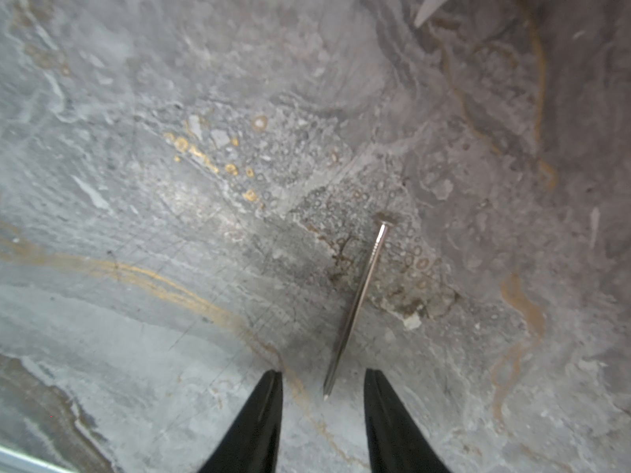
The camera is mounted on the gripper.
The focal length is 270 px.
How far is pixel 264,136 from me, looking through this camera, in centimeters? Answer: 7.6 centimeters
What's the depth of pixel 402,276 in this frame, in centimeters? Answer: 8.9 centimeters
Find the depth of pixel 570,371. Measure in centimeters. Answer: 10.1 centimeters
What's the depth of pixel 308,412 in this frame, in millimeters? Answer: 110 millimeters
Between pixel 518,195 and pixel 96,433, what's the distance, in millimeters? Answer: 181 millimeters
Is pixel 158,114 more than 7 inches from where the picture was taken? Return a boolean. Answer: False
